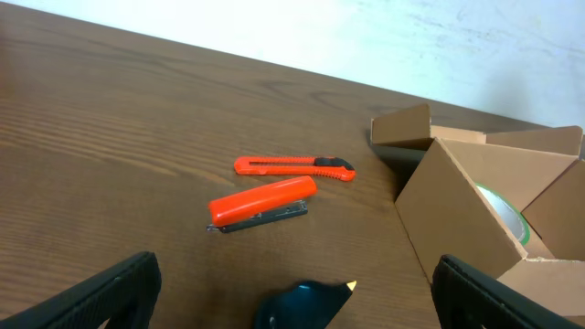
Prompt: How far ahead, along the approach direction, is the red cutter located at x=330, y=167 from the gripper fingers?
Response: 25.2cm

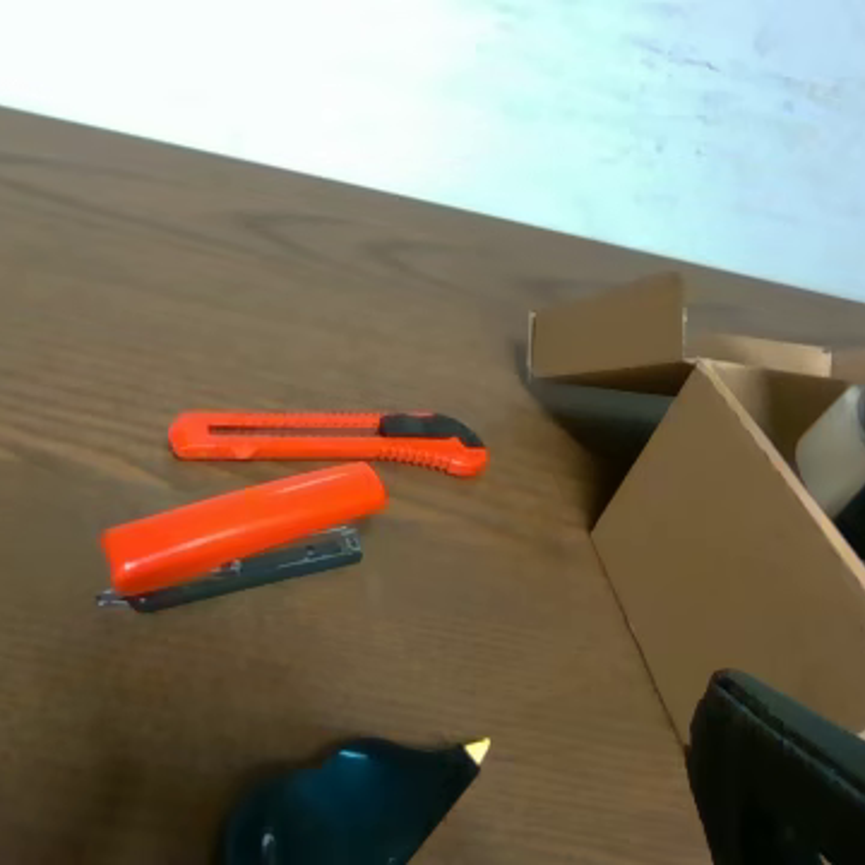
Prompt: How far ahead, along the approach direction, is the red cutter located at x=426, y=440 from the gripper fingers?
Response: 25.3cm

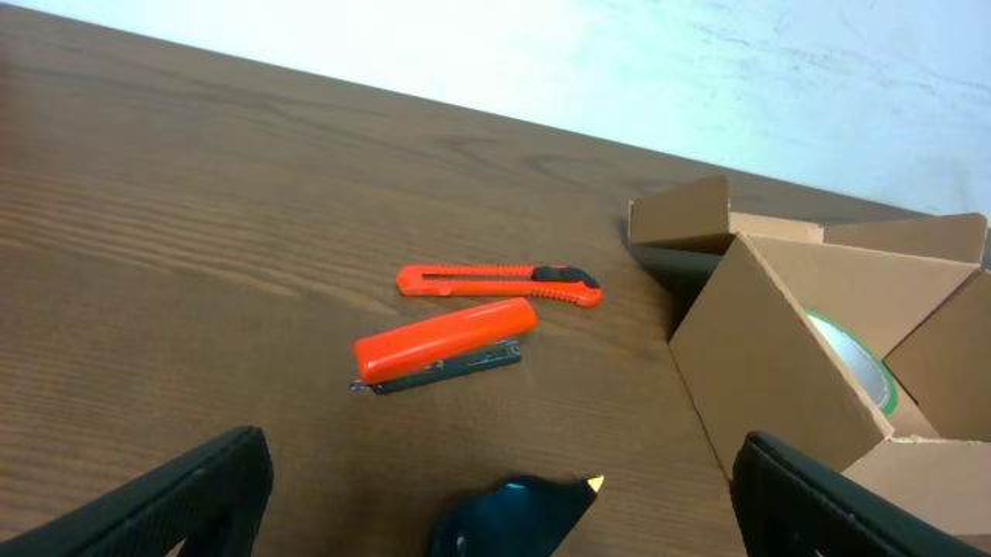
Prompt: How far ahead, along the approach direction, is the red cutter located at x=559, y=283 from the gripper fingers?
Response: 25.2cm

